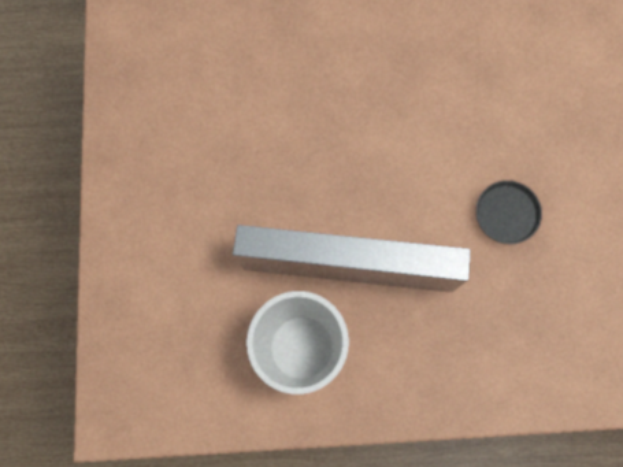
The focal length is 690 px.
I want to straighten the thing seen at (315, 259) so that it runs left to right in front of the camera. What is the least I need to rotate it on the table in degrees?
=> 7
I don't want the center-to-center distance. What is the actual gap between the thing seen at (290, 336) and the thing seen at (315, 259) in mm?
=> 28
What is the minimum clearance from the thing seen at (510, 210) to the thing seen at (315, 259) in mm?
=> 44
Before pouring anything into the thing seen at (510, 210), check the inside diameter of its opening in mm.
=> 65
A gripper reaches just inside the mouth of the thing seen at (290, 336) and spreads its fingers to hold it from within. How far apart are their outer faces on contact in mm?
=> 78
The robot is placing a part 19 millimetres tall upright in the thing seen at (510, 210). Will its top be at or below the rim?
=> No
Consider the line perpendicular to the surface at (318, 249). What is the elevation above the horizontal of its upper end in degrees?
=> 90
